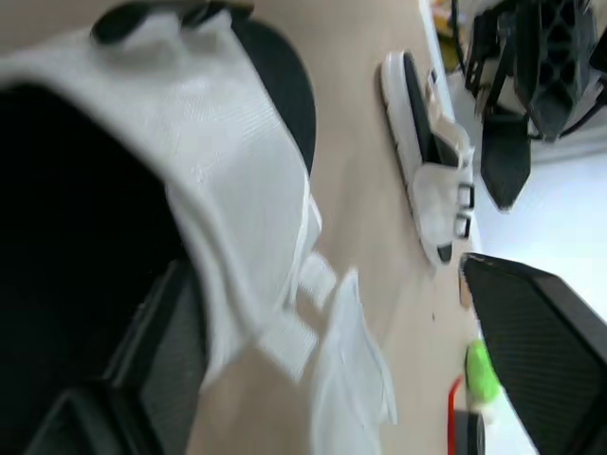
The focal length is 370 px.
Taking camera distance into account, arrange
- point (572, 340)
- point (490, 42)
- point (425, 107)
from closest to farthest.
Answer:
point (572, 340) < point (490, 42) < point (425, 107)

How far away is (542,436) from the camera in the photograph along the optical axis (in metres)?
0.070

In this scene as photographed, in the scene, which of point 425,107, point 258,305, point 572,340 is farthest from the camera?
point 425,107

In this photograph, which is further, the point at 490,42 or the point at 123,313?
the point at 490,42

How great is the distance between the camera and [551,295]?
0.068 m

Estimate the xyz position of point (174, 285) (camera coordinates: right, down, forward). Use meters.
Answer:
(-0.025, 0.011, 0.071)

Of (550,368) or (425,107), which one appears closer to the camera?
(550,368)

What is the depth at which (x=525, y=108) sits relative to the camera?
0.163 m

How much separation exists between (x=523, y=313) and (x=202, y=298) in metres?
0.066

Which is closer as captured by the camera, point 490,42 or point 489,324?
point 489,324

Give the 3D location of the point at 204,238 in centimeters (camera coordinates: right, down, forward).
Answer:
(-2.0, 0.2, 7.3)

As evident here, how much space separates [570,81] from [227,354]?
0.583 ft

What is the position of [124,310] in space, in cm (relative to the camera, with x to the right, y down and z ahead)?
(-3.1, 1.4, 6.3)

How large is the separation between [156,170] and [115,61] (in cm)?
2.2

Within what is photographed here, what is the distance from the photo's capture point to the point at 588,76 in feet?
0.554

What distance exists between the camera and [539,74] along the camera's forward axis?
0.528 ft

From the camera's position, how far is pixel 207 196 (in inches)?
2.90

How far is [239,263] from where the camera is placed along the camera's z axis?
0.267 feet

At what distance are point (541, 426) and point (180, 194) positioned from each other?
0.268 ft

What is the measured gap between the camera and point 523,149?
236 mm

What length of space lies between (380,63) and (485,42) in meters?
0.178

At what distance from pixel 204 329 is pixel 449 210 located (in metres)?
0.373

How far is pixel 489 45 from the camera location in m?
0.217
